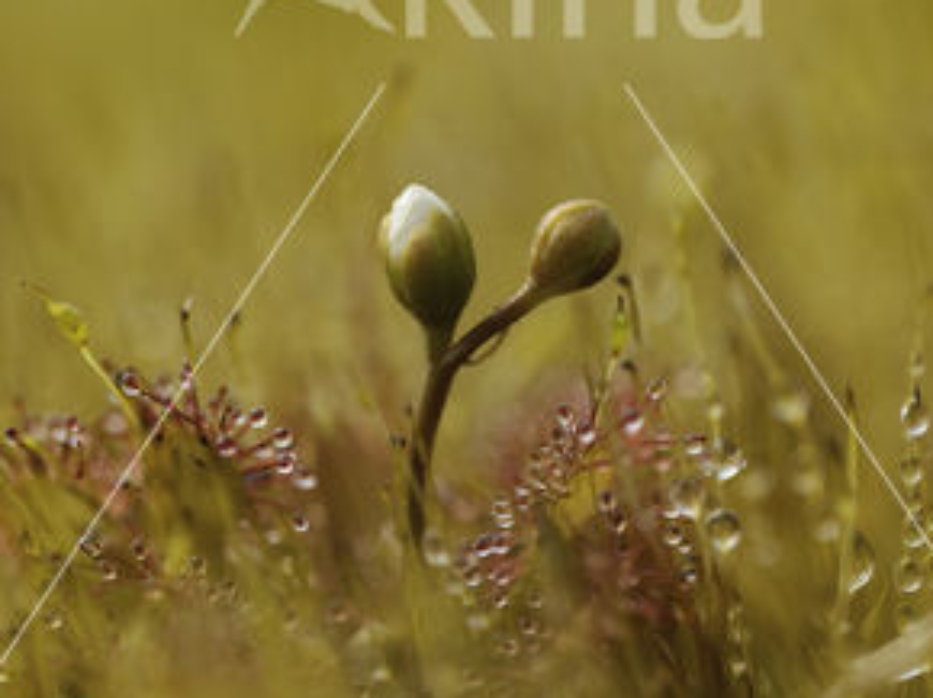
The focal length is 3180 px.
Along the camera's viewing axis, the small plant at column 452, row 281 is 12 centimeters out.
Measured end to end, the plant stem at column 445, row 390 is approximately 1 centimeter.
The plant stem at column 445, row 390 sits 12 centimeters from the camera.
